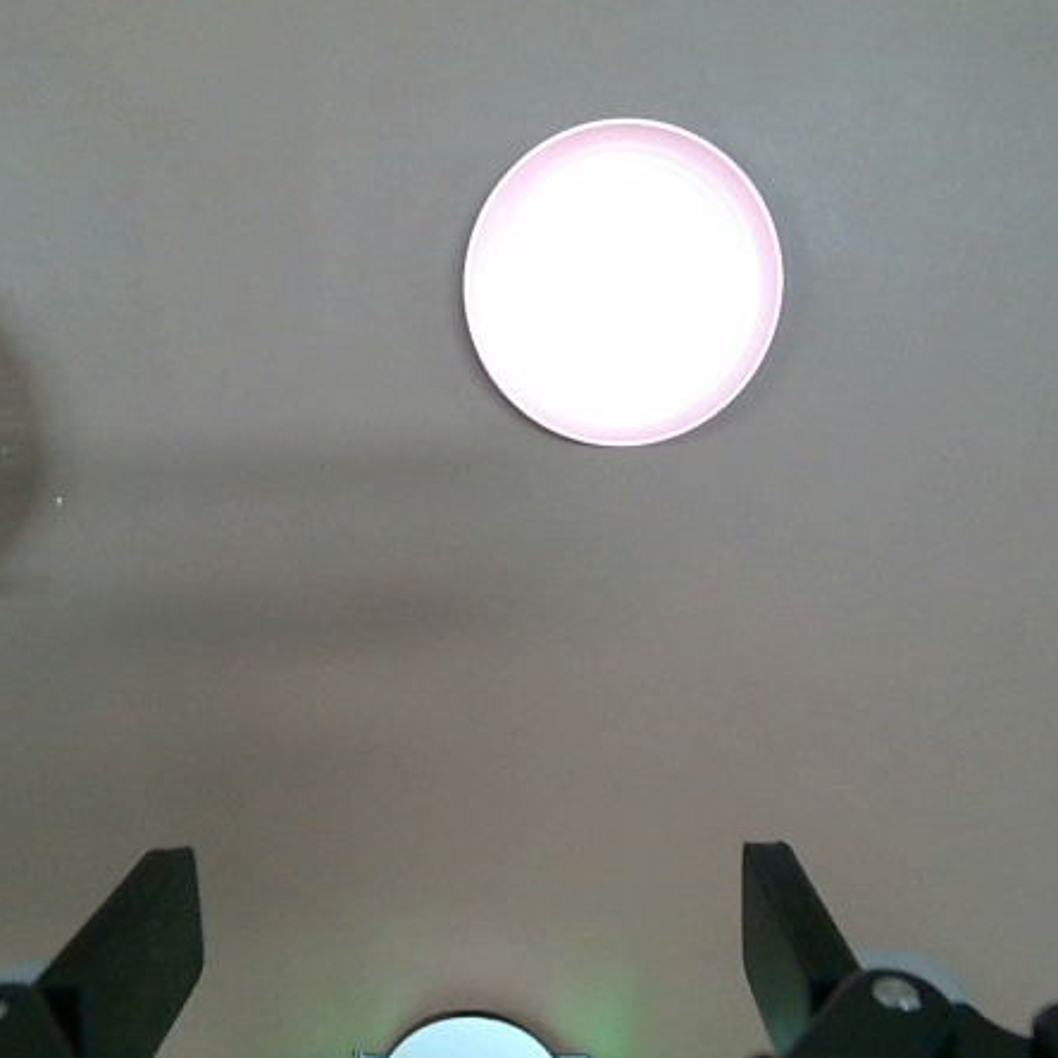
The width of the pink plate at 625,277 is 0.194 m.
